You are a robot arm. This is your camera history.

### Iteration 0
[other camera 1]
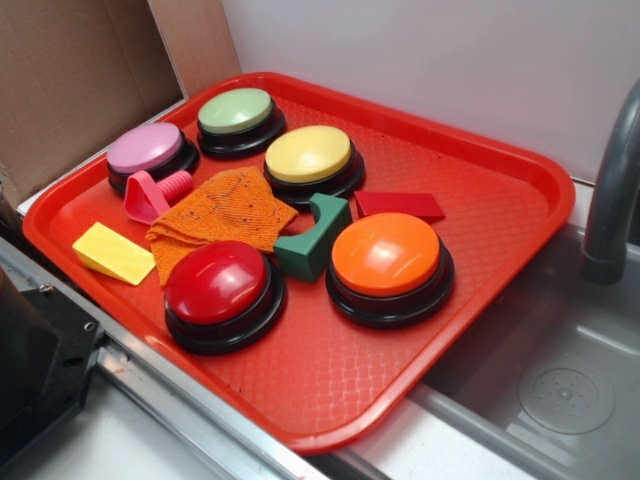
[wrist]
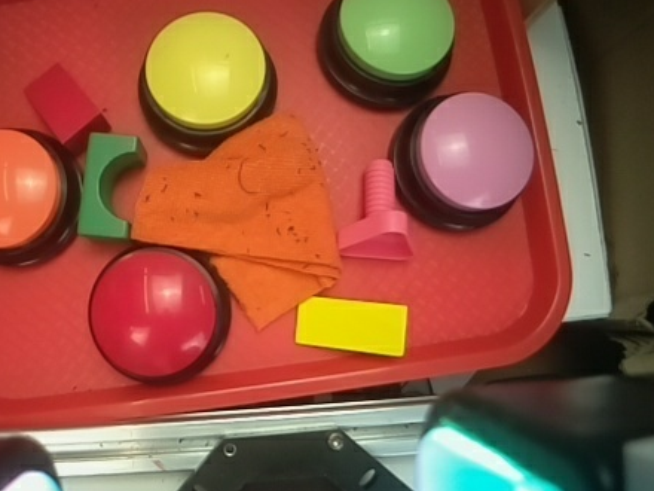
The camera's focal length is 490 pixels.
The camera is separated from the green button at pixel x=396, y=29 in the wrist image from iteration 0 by thirty-one centimetres.
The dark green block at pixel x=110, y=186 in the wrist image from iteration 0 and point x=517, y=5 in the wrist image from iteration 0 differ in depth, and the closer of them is the dark green block at pixel x=110, y=186 in the wrist image from iteration 0.

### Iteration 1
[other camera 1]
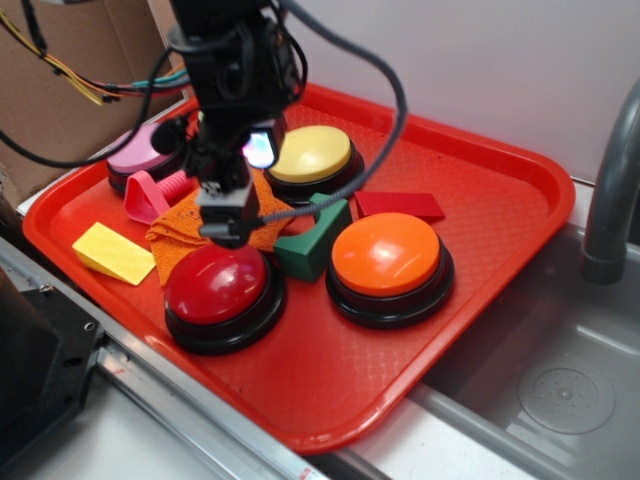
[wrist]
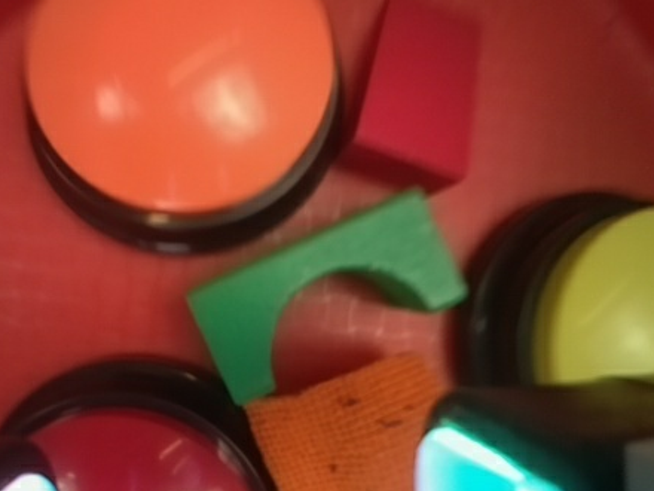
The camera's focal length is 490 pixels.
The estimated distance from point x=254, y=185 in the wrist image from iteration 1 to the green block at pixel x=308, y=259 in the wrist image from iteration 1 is two centimetres.
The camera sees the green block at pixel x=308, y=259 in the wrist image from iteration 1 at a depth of eleven centimetres.
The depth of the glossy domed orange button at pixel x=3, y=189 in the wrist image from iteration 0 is twenty-five centimetres.
